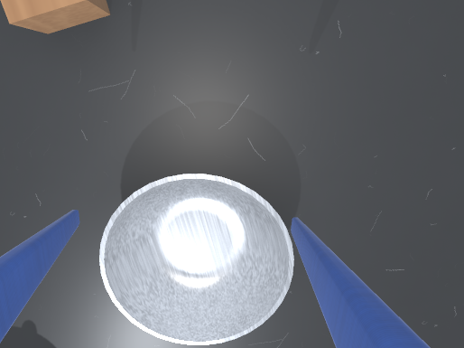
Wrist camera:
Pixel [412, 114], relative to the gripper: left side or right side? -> Hmm, right.
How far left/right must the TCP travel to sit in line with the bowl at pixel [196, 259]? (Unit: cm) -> About 0.3 centimeters right.
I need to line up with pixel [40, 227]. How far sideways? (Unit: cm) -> About 11.1 centimeters left, I think.
